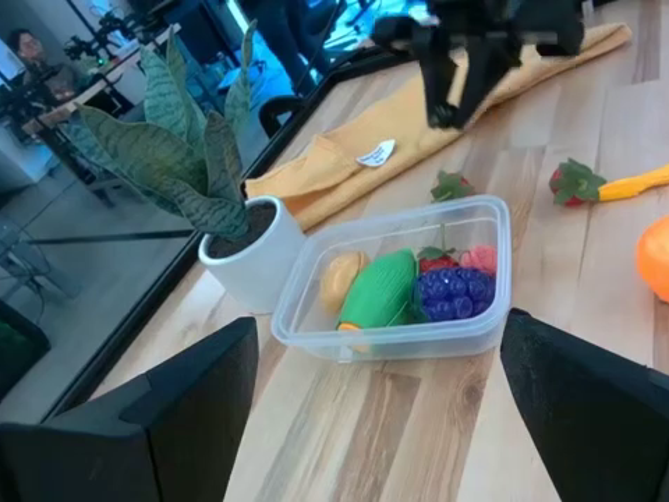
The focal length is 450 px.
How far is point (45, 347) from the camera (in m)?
2.564
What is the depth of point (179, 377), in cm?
7.3
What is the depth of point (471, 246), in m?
0.352
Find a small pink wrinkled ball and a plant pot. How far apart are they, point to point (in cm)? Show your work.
Small pink wrinkled ball: pixel (480, 258), depth ~ 33.1 cm
Plant pot: pixel (251, 272), depth ~ 40.9 cm
Difference in the image plane ~ 18.2 cm
Depth difference = 40.9 - 33.1 = 7.8 cm
Total distance = sqrt(difference in the image plane**2 + depth difference**2) = sqrt(18.2**2 + 7.8**2) = 19.8 cm
